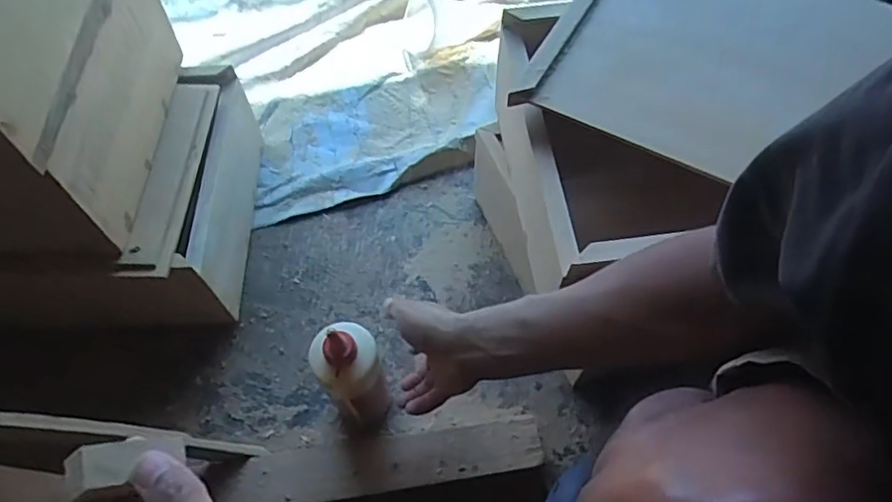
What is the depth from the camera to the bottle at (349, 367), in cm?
62.0
